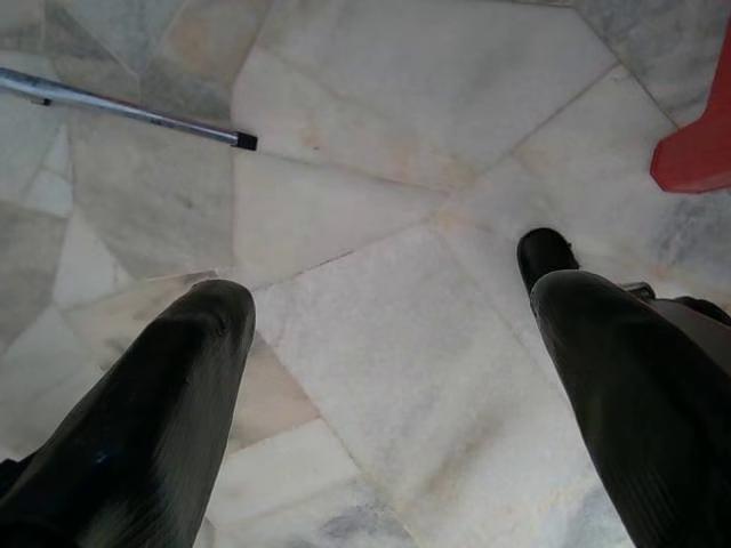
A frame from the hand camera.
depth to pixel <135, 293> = 791 millimetres.
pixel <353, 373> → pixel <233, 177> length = 354 millimetres.
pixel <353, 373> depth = 703 millimetres.
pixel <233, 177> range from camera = 709 millimetres.
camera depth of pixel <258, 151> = 694 millimetres.
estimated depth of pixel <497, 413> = 659 millimetres.
